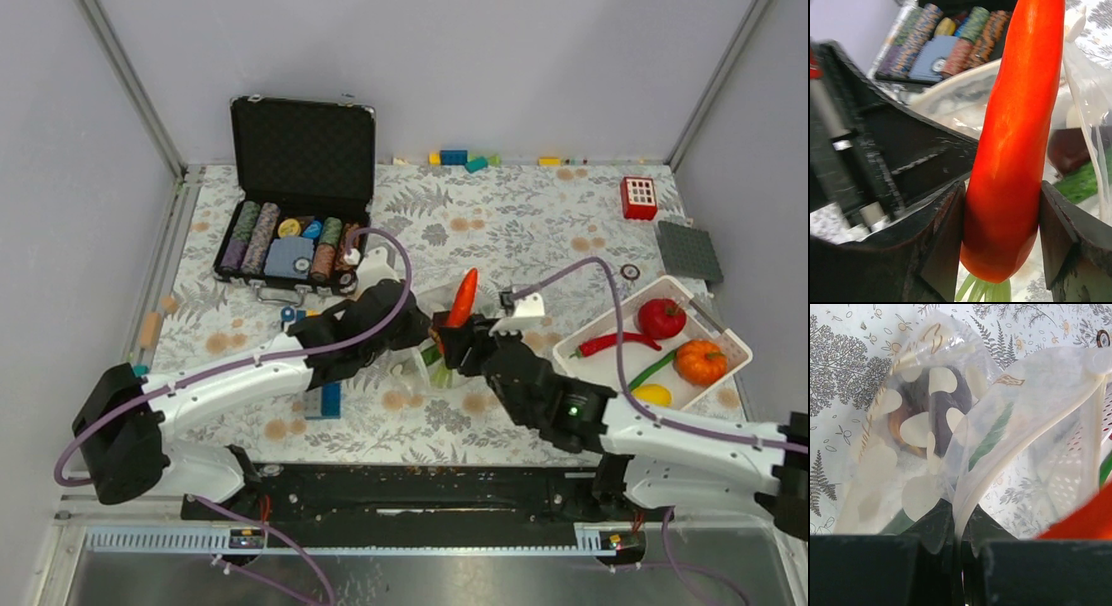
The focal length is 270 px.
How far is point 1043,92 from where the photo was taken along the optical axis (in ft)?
0.344

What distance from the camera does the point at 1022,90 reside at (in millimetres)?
105

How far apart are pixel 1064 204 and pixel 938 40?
512mm

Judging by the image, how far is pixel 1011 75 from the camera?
4.17 inches

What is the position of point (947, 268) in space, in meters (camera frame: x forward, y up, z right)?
(0.102, -0.044, -0.005)

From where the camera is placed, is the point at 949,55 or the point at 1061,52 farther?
the point at 949,55

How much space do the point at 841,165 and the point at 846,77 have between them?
5.0 centimetres

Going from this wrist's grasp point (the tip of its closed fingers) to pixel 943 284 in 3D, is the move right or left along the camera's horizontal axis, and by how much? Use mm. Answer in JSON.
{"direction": "left", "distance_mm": 28}

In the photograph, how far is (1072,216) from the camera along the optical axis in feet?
0.287

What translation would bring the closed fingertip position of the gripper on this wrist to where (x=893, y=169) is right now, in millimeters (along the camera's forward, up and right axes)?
(15, 9, -60)

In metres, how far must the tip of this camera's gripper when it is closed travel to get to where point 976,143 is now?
0.050

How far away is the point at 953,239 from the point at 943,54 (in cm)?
45.3

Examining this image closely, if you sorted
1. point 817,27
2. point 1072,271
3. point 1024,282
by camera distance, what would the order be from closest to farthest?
point 1072,271, point 1024,282, point 817,27

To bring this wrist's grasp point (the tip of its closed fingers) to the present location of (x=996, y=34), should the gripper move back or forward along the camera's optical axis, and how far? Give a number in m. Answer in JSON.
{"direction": "forward", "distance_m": 0.296}

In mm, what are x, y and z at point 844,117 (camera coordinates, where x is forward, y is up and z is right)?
(141, 16, -55)

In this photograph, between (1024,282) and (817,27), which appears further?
(817,27)

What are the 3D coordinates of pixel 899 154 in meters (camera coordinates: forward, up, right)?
(0.167, -0.002, -0.035)

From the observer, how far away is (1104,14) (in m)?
0.382

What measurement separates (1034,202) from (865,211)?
78mm

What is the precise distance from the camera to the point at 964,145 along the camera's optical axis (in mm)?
185

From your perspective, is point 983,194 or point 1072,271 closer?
point 1072,271

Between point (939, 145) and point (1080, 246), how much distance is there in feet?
0.412

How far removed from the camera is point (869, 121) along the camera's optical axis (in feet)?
0.531

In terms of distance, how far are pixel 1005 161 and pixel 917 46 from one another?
513 mm

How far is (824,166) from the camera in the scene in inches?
5.23

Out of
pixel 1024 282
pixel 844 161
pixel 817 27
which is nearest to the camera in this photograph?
pixel 844 161

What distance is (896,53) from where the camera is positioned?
0.581 m
